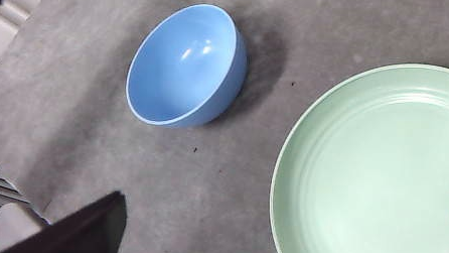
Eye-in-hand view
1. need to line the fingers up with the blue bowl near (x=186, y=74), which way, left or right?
Left
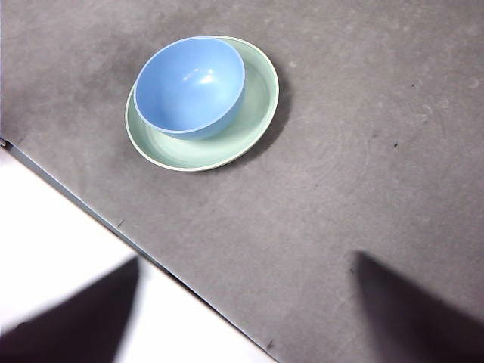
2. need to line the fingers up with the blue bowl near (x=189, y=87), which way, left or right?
Left
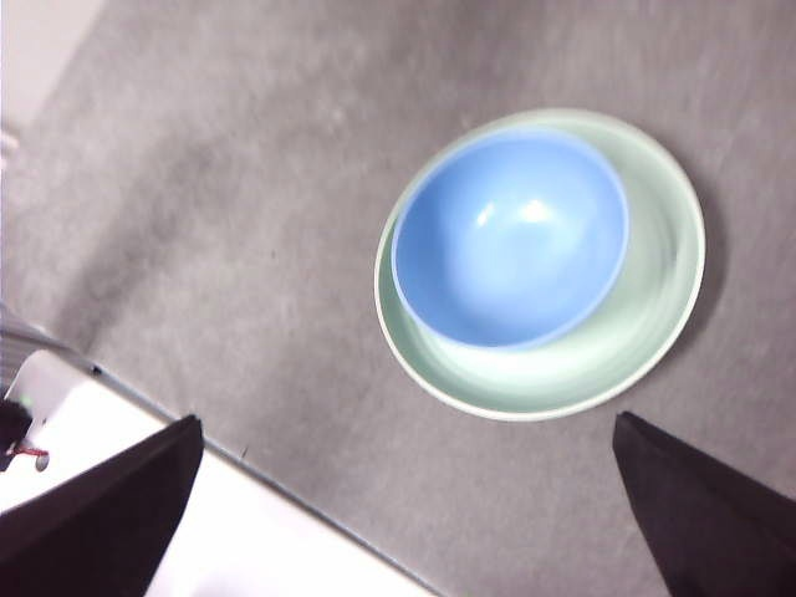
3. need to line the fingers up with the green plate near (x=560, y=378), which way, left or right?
Right
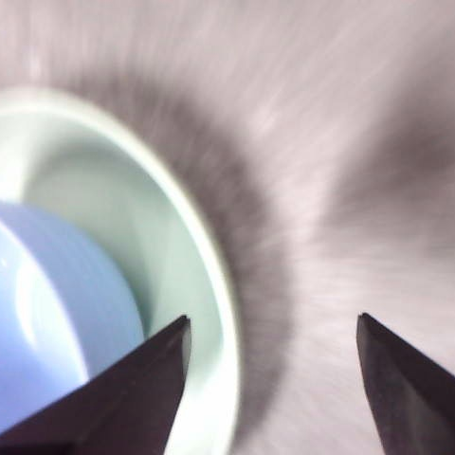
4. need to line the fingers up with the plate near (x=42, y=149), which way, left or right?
Left
